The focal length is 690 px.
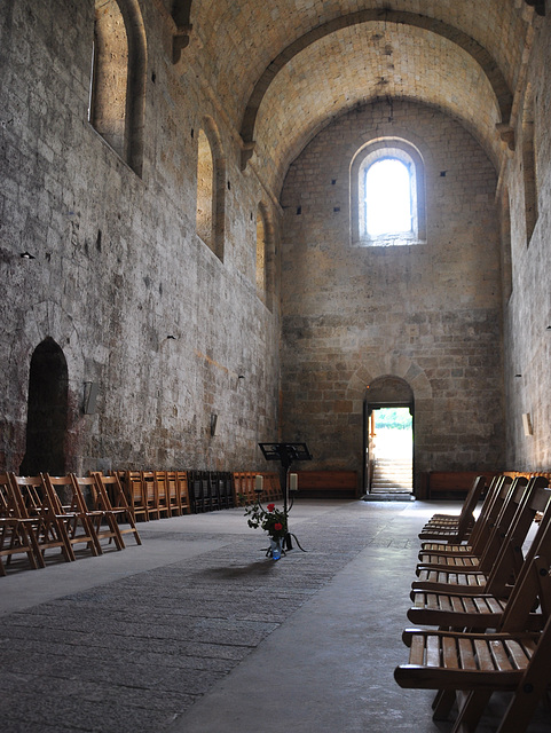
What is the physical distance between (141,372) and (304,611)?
721 cm

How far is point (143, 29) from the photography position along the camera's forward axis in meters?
10.8

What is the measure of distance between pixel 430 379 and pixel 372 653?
15948 millimetres

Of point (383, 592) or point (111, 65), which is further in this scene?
point (111, 65)

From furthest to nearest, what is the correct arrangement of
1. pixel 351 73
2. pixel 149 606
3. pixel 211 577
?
pixel 351 73 > pixel 211 577 > pixel 149 606

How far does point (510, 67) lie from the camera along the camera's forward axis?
14.1m

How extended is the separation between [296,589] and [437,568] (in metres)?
1.22

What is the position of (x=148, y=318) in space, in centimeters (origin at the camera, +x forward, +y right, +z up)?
(1070, -197, 73)

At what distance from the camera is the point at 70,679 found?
2426 mm

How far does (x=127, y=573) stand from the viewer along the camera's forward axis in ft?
15.9

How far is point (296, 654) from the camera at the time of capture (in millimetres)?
2781

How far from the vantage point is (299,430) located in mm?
18906

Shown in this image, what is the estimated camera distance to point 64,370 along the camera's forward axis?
840 cm

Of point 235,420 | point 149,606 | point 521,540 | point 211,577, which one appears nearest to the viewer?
point 521,540

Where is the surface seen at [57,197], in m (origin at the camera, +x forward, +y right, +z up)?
(8.28, -2.60, 2.02)

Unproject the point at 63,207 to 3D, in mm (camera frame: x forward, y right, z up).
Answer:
(8414, -2577, 1929)

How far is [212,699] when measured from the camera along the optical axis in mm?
2254

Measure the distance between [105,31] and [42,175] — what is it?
390 centimetres

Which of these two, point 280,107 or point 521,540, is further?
point 280,107

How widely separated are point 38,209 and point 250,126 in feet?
29.6

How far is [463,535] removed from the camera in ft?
17.1

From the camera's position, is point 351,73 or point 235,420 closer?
point 235,420

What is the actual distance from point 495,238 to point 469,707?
18032mm
